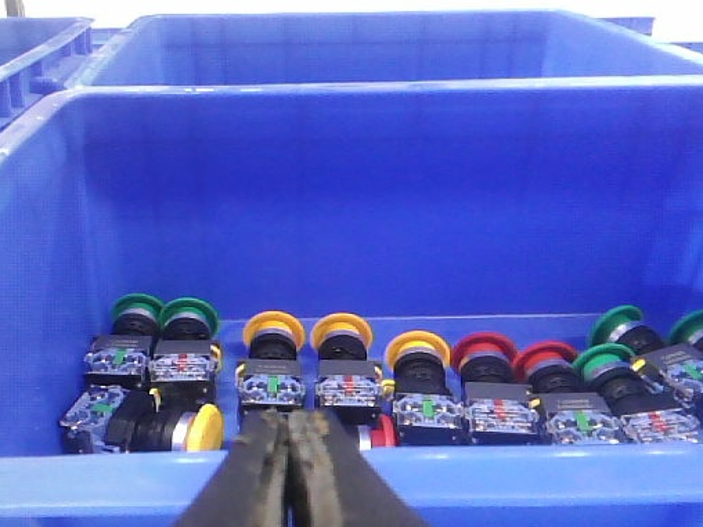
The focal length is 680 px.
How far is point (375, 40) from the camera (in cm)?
67.1
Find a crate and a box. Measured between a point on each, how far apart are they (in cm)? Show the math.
Crate: pixel (455, 210), depth ≈ 43.1 cm
Box: pixel (247, 49), depth ≈ 67.0 cm
Gap in the image plane ≈ 24.0 cm
Depth gap = 67.0 - 43.1 = 23.9 cm
Distance = √(gap in the image plane² + depth gap²) = √(24.0² + 23.9²) = 33.9 cm
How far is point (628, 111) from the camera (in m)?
0.41
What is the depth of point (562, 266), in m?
0.45
